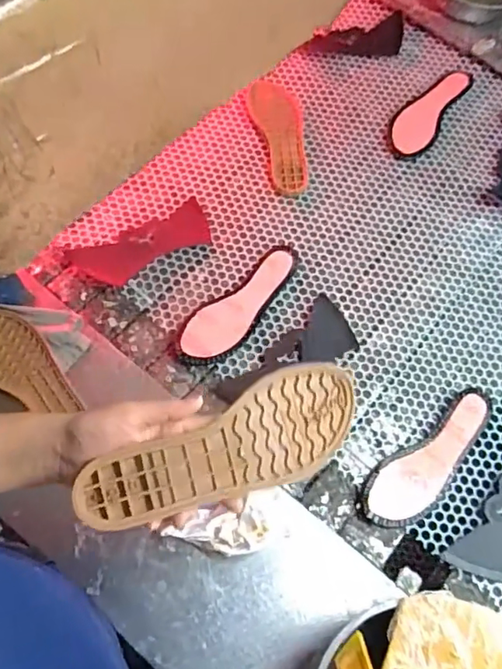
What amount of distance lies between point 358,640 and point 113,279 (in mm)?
547

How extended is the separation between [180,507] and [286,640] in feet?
0.91

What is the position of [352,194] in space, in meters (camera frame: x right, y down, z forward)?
(0.164, -0.225, 0.874)

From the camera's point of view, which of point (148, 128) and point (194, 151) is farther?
point (194, 151)

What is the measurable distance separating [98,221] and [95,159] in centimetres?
20.2

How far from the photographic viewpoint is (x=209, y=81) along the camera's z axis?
660mm

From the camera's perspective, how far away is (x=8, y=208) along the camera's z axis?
1.805 feet

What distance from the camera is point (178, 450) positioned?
409mm

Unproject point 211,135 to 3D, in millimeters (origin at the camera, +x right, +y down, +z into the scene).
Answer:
(-64, -324, 887)

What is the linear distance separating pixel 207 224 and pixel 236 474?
491mm

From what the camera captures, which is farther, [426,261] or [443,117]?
[443,117]

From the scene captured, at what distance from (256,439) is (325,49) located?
2.807 ft

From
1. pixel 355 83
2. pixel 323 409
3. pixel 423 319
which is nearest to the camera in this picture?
pixel 323 409

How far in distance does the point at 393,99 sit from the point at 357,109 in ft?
0.23

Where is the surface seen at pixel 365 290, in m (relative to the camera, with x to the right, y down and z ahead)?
(0.171, -0.064, 0.795)

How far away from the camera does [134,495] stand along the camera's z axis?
1.290ft

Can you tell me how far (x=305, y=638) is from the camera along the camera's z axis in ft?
1.85

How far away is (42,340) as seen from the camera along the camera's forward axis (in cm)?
67.1

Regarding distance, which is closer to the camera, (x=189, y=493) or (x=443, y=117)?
(x=189, y=493)

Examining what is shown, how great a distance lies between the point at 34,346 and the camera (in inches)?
26.26

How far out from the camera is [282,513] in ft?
2.01

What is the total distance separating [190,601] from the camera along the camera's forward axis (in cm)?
57.1

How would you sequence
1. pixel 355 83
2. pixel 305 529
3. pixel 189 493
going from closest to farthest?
1. pixel 189 493
2. pixel 305 529
3. pixel 355 83
